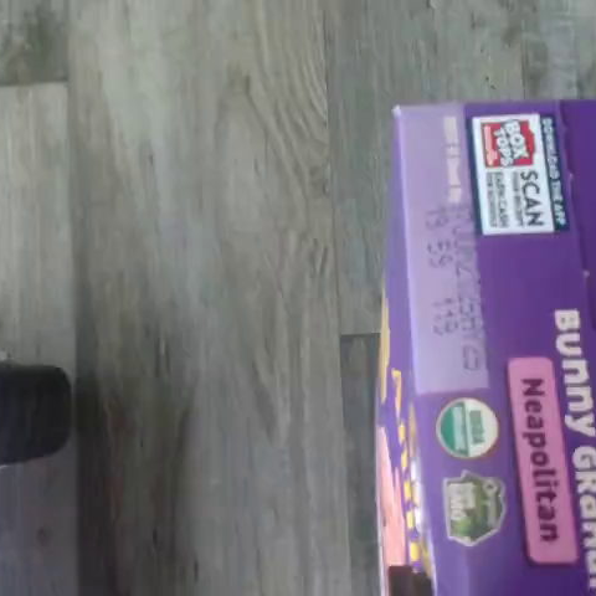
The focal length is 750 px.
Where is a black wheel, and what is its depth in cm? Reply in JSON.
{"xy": [6, 410], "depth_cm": 41.1}
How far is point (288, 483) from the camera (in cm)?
53.3
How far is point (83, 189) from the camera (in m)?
0.560
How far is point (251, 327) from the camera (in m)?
0.543
